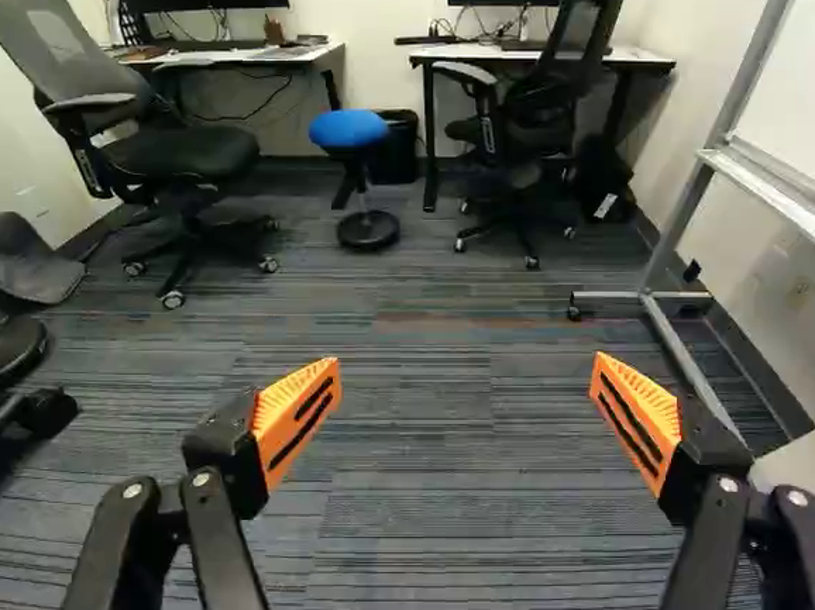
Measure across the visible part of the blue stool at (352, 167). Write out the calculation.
True size ≈ 61.1 cm
Edge pixels: (346, 110), (362, 249)
Size in the image = √((362 - 346)² + (249 - 110)²) = 140 px
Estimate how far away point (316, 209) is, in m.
2.046
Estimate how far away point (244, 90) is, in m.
2.118
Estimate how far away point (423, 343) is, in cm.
127.5
